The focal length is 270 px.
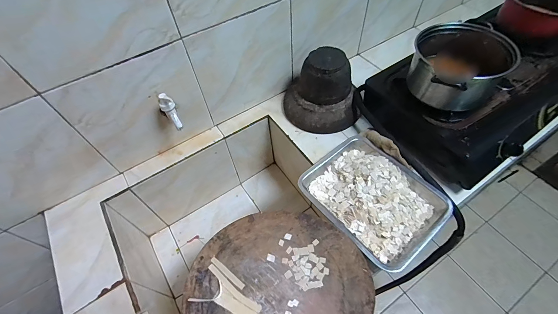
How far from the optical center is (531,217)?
1352 mm

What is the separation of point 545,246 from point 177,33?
1.743 metres

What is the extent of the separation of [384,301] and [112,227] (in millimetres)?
1127

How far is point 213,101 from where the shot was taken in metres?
0.789

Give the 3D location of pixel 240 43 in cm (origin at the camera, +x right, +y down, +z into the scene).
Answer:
(-10.0, -29.5, 70.8)

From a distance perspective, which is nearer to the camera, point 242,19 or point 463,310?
point 242,19

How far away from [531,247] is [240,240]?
4.789 feet

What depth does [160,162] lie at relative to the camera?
0.788 metres

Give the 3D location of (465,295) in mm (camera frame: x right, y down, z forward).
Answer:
(825, 613, 1207)

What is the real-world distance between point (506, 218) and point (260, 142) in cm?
132.2

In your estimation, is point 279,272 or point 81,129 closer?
point 279,272

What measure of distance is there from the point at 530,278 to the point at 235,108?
1.475 meters

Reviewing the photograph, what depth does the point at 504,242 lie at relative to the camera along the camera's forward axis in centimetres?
131.0

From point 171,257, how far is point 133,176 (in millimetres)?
314

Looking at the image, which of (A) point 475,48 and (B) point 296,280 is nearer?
(B) point 296,280

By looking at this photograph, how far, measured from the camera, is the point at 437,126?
2.149 feet

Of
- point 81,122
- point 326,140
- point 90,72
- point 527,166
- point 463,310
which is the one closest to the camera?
point 90,72

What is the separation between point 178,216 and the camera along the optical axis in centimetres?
96.5

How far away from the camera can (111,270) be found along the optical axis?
626 mm

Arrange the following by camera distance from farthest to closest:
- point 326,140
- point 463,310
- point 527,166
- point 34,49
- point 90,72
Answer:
1. point 527,166
2. point 463,310
3. point 326,140
4. point 90,72
5. point 34,49

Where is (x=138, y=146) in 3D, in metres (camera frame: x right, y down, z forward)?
(-0.384, -0.028, 0.745)

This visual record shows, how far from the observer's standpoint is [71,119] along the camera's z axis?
0.598 meters

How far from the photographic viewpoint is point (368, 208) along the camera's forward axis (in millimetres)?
619
